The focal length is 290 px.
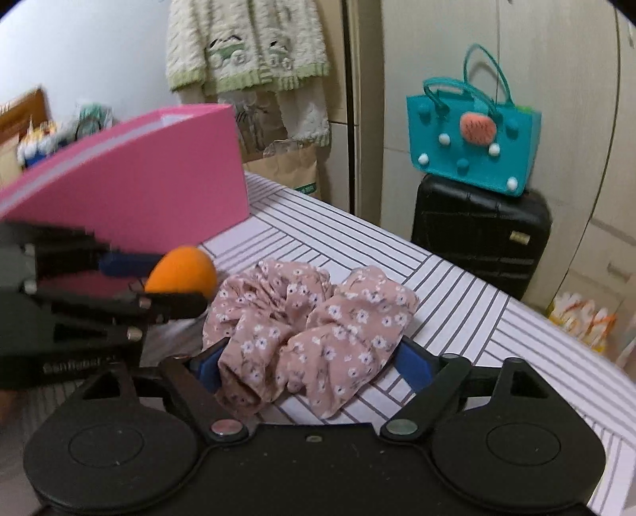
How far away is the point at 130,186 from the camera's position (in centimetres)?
17.9

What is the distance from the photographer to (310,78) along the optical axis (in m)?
0.921

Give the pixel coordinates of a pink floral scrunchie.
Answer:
[306,329]

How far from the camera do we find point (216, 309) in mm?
149

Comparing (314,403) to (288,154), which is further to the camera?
(288,154)

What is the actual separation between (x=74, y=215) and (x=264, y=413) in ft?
0.593

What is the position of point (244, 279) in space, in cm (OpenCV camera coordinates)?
(-3.7, 0.2, 15.6)

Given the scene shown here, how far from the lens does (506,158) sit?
20.10 inches

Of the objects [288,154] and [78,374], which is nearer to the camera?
[78,374]

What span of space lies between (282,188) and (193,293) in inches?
7.98

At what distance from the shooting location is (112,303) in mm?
113

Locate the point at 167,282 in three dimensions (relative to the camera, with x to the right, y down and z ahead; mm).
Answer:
(-85, 4, 159)

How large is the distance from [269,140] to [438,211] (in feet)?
3.115

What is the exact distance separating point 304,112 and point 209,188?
3.238ft

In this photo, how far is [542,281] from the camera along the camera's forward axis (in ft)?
2.461

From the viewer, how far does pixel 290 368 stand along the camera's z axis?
0.118 m

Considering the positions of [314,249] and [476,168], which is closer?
[314,249]

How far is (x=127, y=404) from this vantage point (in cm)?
5.7
